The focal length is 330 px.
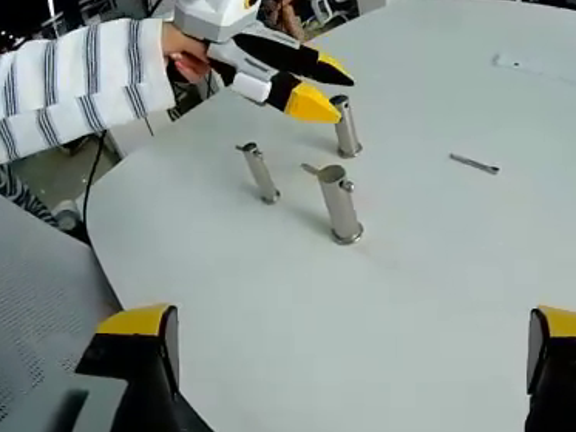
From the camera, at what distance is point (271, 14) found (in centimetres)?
199.1

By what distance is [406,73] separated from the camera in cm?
44.0

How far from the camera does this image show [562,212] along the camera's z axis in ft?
0.65

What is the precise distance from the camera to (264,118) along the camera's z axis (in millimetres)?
453

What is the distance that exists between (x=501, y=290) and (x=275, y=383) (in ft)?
0.53

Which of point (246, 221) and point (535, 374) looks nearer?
point (535, 374)

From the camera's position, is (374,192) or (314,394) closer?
(314,394)

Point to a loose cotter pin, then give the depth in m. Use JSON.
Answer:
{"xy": [474, 164], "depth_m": 0.268}

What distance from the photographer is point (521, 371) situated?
142mm

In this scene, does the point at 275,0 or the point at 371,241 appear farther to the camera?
the point at 275,0

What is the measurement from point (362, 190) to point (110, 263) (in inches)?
11.08

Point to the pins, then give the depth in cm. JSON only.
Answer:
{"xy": [342, 204], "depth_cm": 22.8}

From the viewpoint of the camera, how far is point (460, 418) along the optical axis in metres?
0.14

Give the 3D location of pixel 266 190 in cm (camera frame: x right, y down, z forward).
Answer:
(-2.0, -2.4, 30.9)

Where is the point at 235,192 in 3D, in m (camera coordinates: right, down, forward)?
(-0.056, -0.025, 0.348)

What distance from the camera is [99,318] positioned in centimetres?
28.3

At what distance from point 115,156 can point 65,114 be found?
258.6cm

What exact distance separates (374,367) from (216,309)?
128 millimetres

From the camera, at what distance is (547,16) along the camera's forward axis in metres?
0.52
